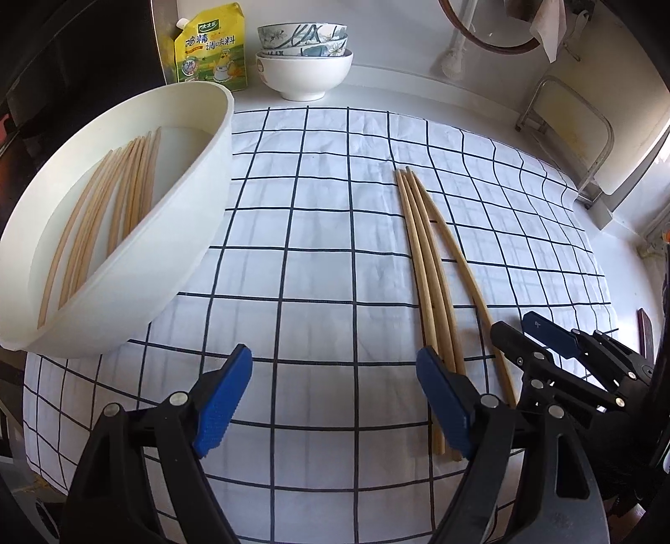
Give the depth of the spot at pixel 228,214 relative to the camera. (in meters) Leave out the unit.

0.189

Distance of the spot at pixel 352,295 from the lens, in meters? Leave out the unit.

0.165

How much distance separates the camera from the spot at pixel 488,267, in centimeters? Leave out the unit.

18.8

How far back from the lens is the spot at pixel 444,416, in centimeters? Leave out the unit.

7.9

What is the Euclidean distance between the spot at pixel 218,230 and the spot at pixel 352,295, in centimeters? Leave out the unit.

11.3

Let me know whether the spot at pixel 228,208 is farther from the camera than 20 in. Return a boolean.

false

